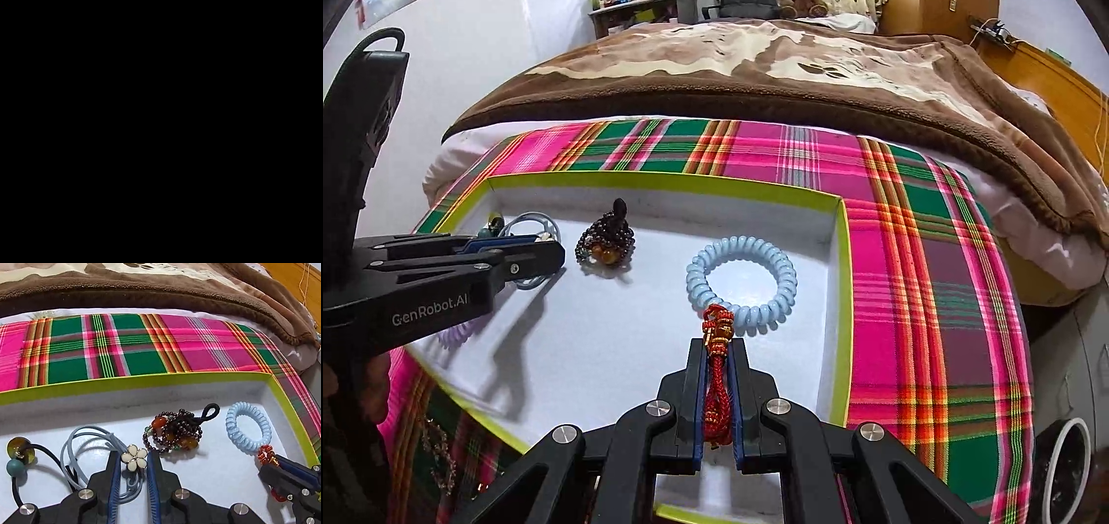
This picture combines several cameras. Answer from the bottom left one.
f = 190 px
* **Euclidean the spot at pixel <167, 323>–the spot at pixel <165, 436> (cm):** 17
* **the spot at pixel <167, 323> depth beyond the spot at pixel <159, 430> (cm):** 11
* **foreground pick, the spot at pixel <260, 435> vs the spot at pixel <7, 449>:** spot at pixel <7, 449>
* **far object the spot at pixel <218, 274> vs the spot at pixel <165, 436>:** spot at pixel <218, 274>
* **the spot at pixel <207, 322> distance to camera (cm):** 28
